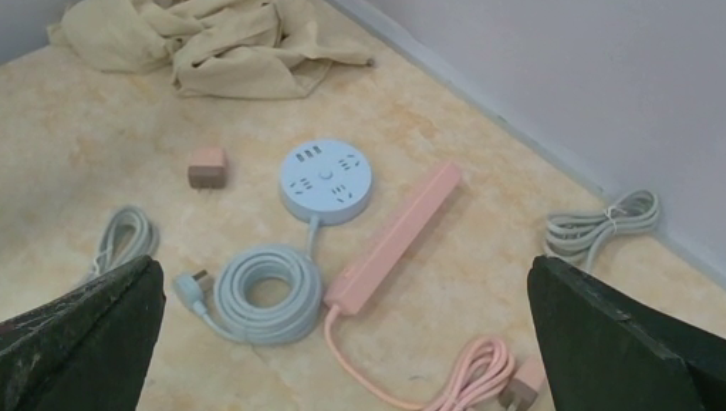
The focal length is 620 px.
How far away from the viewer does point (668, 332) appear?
0.09 metres

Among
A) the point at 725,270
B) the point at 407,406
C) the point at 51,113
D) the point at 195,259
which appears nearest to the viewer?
the point at 407,406

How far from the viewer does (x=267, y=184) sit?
29.37 inches

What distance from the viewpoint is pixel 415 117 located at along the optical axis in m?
0.83

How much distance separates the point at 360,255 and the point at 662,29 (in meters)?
0.40

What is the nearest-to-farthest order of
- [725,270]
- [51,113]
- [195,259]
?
[195,259]
[725,270]
[51,113]

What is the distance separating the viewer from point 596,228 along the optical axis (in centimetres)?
70.8

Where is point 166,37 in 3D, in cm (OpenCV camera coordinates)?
(-25.7, -22.0, 79.8)

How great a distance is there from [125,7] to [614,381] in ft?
2.65

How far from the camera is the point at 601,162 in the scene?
790 mm

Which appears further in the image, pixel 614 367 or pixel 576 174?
pixel 576 174

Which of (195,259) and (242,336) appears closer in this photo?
(242,336)

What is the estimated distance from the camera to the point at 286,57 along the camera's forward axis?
80.7 cm

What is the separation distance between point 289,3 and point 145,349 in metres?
0.78

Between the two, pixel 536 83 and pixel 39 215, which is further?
pixel 536 83

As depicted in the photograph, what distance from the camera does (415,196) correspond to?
697 mm

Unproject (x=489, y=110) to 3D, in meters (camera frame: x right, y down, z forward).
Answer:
(0.176, -0.133, 0.852)

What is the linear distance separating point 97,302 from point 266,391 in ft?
1.70

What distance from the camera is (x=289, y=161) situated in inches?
28.86

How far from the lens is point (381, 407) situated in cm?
60.2

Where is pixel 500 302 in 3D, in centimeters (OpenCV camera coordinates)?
(15.1, 10.5, 67.8)

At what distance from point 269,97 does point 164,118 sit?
13.9 centimetres

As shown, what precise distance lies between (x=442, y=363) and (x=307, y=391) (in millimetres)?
139
